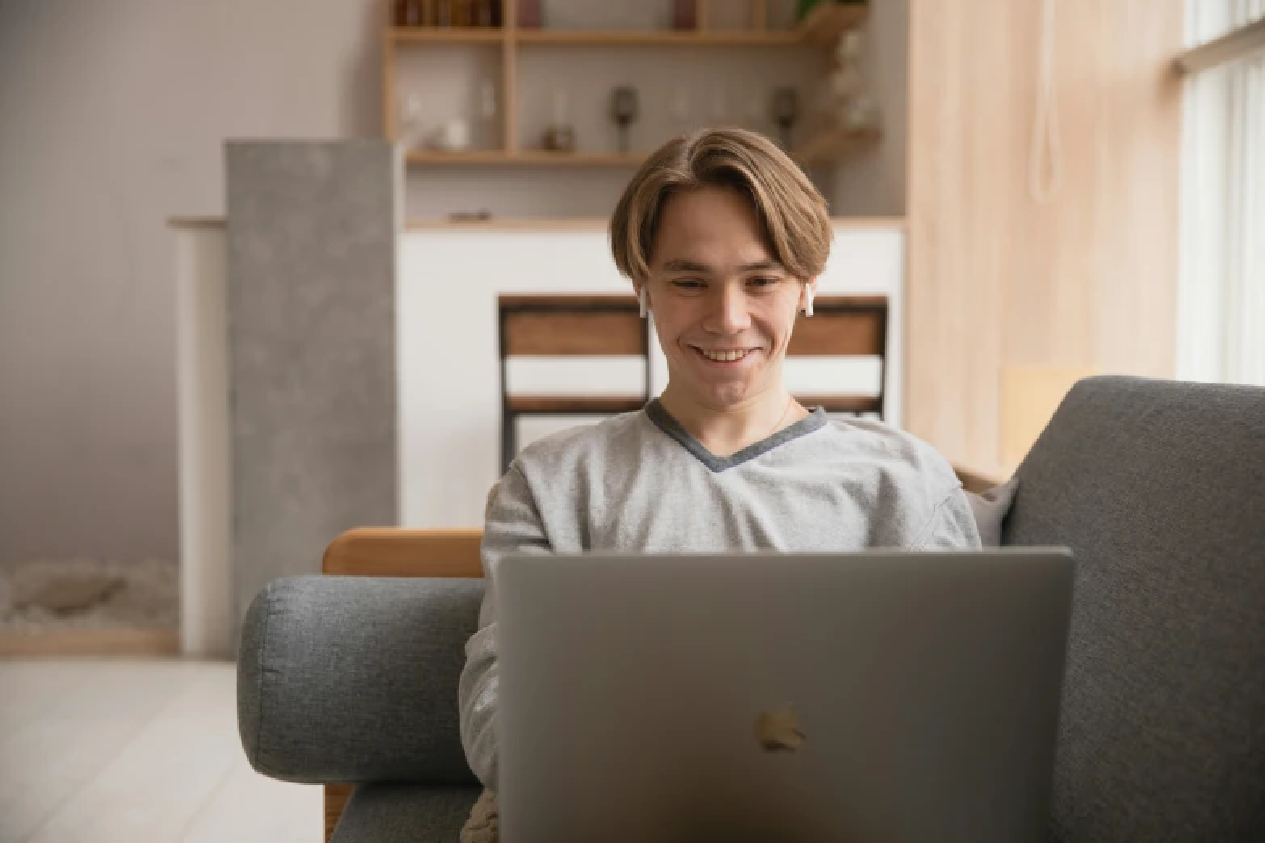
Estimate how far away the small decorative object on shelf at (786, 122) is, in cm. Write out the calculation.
Opposite edges: (788, 85), (788, 151)
Real span ≈ 26.9 cm
Span in the image = 151 - 85 = 66 px
Focal length ≈ 1280 px
Distance from the camera = focal length × real span / span in the image = 1280 × 26.9 / 66 = 521.7 cm
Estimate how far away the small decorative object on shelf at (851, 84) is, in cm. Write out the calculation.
Opposite edges: (848, 29), (867, 129)
Real span ≈ 34.9 cm
Span in the image = √((867 - 848)² + (129 - 29)²) = 102 px
Distance from the camera = focal length × real span / span in the image = 1280 × 34.9 / 102 = 438.0 cm
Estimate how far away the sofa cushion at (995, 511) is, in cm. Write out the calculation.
Opposite edges: (1015, 476), (985, 547)
Real span ≈ 9.1 cm
Span in the image = √((1015 - 985)² + (547 - 476)²) = 77 px
Distance from the camera = focal length × real span / span in the image = 1280 × 9.1 / 77 = 151.3 cm
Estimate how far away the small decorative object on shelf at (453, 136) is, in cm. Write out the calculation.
Opposite edges: (431, 139), (470, 139)
Real span ≈ 16.1 cm
Span in the image = 470 - 431 = 39 px
Distance from the camera = focal length × real span / span in the image = 1280 × 16.1 / 39 = 528.4 cm
